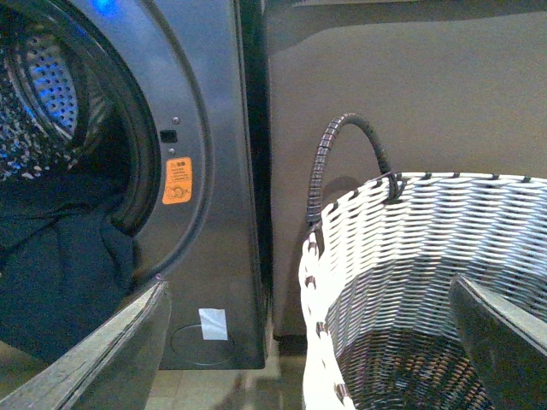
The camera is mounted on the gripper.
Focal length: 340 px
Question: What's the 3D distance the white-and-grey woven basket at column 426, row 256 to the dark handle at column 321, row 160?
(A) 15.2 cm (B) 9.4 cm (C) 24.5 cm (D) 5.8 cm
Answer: C

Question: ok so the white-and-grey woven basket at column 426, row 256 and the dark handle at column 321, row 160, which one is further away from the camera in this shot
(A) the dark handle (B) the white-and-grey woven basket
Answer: B

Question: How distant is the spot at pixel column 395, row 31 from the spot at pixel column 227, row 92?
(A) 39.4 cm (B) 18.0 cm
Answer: B

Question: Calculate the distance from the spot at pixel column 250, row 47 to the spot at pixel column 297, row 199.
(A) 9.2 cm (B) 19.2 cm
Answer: B

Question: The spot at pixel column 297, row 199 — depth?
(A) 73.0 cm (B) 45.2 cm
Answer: B

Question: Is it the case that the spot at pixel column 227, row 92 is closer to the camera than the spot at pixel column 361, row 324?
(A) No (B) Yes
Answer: B

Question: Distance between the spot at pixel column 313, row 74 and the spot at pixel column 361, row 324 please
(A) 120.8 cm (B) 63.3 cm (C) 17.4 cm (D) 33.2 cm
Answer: D

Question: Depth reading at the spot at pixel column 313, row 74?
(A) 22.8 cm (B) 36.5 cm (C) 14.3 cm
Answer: B

